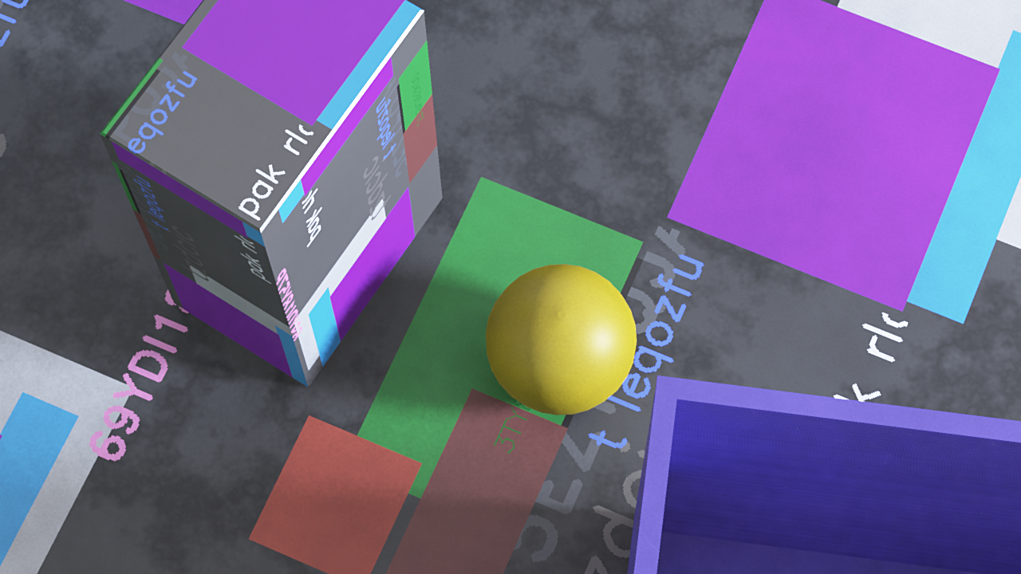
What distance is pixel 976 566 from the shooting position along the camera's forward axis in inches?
33.33

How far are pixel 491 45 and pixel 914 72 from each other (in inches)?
6.78

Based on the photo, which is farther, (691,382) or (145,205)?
(145,205)

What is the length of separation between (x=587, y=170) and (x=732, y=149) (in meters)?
0.059

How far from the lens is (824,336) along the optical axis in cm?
89.1

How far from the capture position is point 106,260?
0.905 m

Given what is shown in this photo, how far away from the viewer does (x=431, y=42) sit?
36.86 inches

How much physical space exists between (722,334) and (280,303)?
0.189 meters

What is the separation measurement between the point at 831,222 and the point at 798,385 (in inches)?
2.74

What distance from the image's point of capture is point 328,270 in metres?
0.823

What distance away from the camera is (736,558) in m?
0.858

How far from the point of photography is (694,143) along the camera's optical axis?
0.920 m

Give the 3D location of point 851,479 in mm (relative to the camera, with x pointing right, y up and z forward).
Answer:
(113, -64, 762)

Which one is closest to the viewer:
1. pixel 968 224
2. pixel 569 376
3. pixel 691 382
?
pixel 691 382

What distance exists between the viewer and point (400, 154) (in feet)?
2.708

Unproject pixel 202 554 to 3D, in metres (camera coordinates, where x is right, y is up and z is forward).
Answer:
(-0.116, -0.101, 0.864)

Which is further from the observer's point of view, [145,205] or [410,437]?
[410,437]
